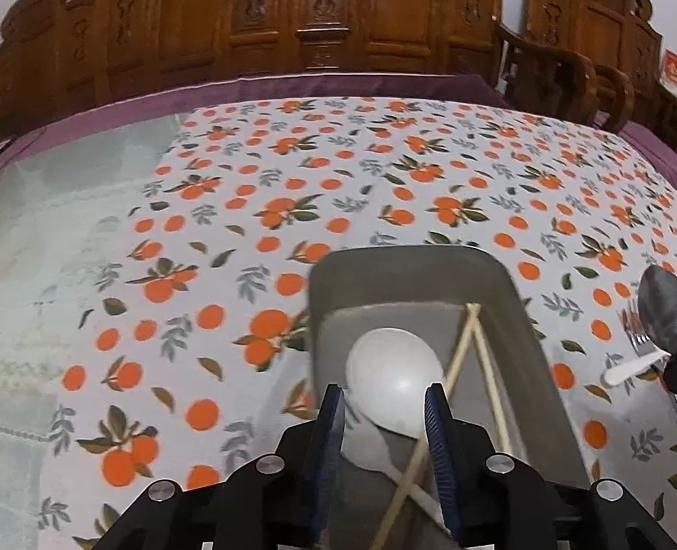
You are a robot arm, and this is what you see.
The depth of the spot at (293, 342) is 9.4 inches.
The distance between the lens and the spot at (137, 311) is 10.1 inches.
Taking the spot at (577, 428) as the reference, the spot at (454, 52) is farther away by 33.0 inches.
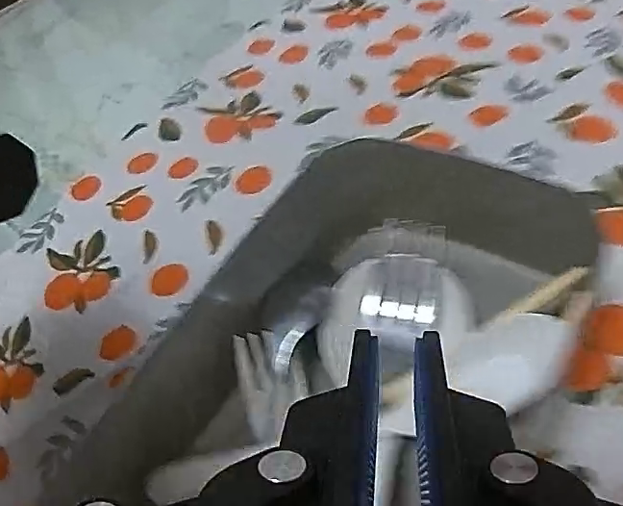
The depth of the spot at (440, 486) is 3.2 inches.
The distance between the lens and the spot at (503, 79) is 13.0 inches.
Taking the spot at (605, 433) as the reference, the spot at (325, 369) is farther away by 1.5 inches.
